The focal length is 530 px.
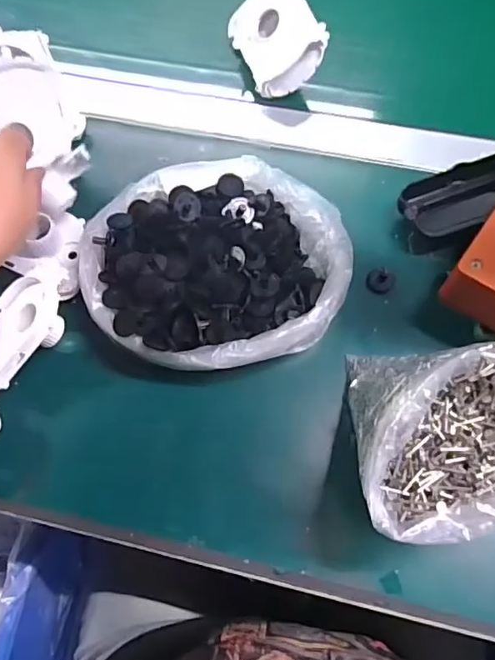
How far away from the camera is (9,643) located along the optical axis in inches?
18.43

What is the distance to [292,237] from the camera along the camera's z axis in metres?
0.42

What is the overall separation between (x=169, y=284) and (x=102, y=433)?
0.404 feet

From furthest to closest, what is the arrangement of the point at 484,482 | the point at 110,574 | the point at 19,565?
the point at 110,574, the point at 19,565, the point at 484,482

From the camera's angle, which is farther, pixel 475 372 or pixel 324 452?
pixel 324 452

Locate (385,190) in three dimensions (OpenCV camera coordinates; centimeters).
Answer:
(11.8, -11.9, 47.7)

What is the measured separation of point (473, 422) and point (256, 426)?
0.488 ft

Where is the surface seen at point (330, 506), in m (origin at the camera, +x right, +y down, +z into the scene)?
(0.058, 0.124, 0.367)

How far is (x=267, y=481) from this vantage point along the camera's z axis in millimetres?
376

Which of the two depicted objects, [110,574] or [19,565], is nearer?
[19,565]

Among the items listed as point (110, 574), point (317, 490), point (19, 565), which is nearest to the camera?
point (317, 490)

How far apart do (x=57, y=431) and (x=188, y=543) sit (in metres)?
0.13

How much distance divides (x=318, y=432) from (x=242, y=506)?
77 millimetres

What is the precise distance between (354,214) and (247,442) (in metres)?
0.22

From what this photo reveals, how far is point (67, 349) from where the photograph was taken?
41.3 centimetres

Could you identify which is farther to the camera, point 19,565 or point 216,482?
point 19,565

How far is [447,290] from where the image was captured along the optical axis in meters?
0.41

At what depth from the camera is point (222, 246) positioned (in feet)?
1.32

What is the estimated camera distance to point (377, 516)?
11.43 inches

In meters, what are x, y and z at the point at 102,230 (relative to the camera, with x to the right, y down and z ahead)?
(-0.110, -0.075, 0.408)

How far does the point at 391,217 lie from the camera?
46.5 centimetres

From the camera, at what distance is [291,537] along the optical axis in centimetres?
36.0

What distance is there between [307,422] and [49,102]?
34.1 cm
